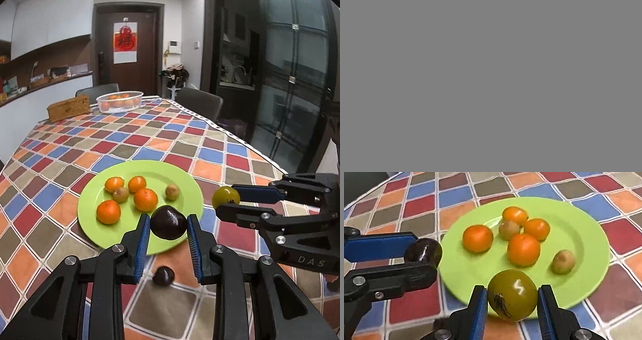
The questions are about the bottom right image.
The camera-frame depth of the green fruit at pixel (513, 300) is 11 centimeters.
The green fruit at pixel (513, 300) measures 3 centimeters across.
